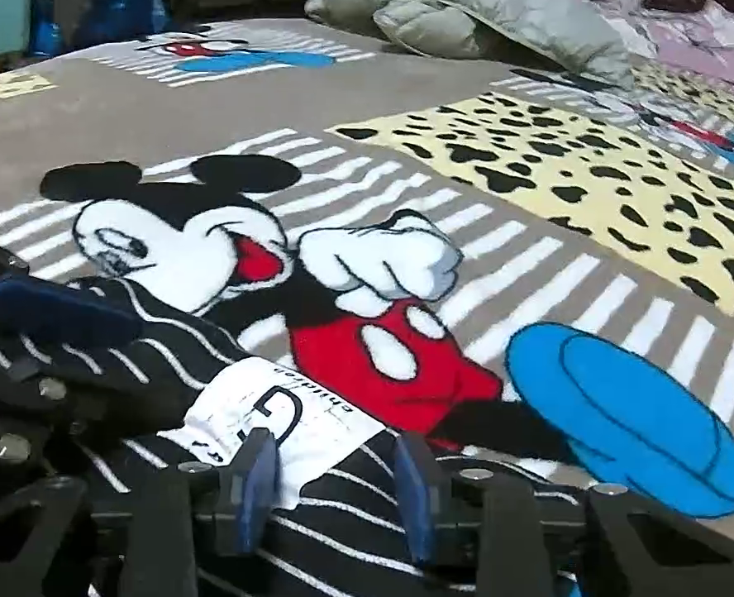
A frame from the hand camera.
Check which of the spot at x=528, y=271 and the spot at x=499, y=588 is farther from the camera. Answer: The spot at x=528, y=271.
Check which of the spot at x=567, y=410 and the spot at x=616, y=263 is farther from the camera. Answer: The spot at x=616, y=263.
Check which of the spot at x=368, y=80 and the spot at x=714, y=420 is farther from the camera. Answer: The spot at x=368, y=80.
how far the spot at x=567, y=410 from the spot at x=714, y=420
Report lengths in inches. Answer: Around 2.6 in.
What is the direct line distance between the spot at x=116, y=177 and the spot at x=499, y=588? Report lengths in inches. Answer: Around 13.4 in.
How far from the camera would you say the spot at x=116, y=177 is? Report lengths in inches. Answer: Around 13.5 in.
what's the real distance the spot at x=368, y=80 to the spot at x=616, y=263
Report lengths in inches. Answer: Around 14.8 in.
